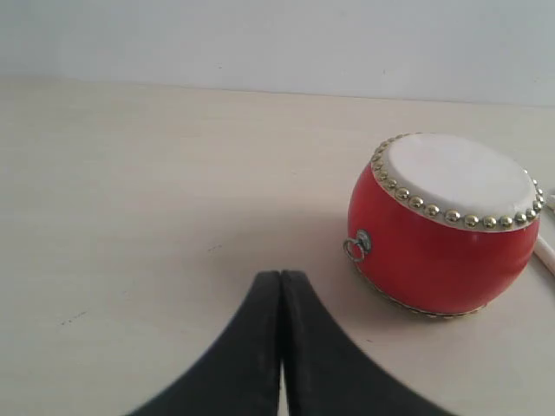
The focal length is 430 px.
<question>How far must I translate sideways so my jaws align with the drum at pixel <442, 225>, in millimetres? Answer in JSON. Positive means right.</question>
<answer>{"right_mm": 107}</answer>
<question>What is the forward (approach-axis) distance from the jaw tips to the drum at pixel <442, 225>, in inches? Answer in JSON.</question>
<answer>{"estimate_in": 6}</answer>
